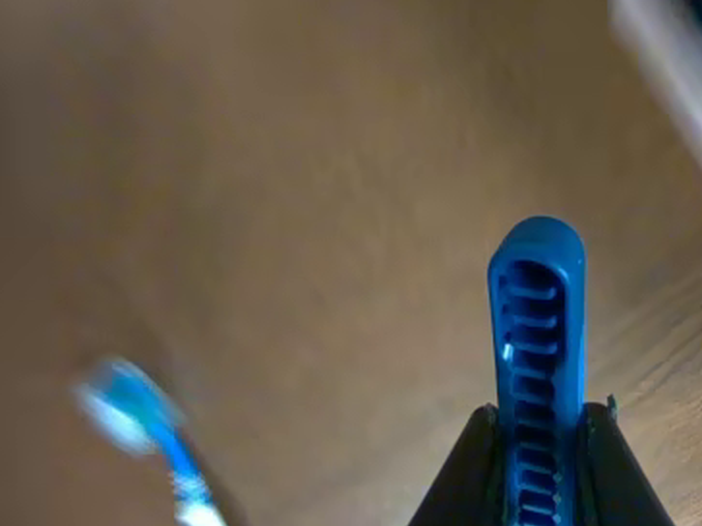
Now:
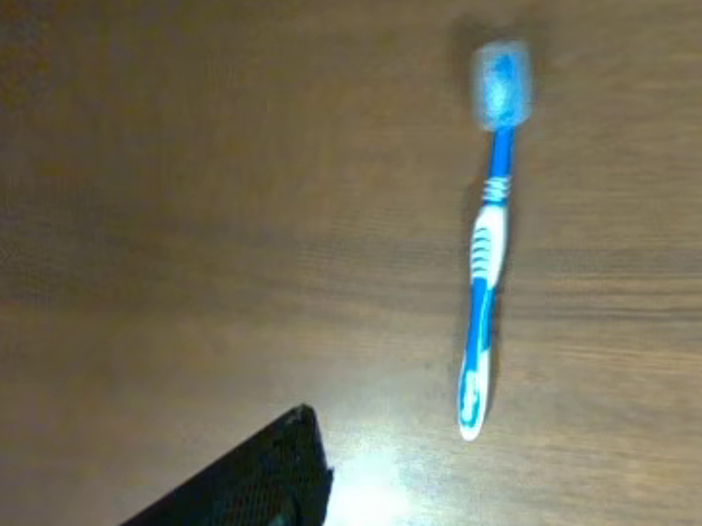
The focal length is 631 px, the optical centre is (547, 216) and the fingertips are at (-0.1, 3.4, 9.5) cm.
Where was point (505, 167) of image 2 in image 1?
[191, 467]
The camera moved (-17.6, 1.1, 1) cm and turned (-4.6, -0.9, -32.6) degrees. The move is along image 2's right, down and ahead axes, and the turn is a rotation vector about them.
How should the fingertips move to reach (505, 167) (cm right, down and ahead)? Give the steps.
In image 1: (191, 467)
Lens distortion: small
With the camera's turn undone = (191, 467) rotated by (4.6, 0.9, 32.6) degrees = (145, 190)
Parallax in x = 145 - 505 = -360 px
Pixels from centre = 145 - 547 = -402 px
Depth = (focal length * move right - pixels from centre * move ahead) / parallax = (631 * (-17.6) - (-402) * 1) / (-360) = (-11105.6 - (-402)) / (-360) = -10703.6 / (-360) = 29.7 cm
Right of the camera = (x - centre x) * depth / focal length = (505 - 547) * 29.7 / 631 = -2.0 cm
Down from the camera = (y - centre y) * depth / focal length = (167 - 216) * 29.7 / 631 = -2.3 cm
From the fingertips = (right, down, depth) - fingertips = (-2.0, -2.3, 29.7) - (-0.1, 3.4, 9.5) = (-1.9, -5.7, 20.2) cm
If I closed now, would that point be between the fingertips? no
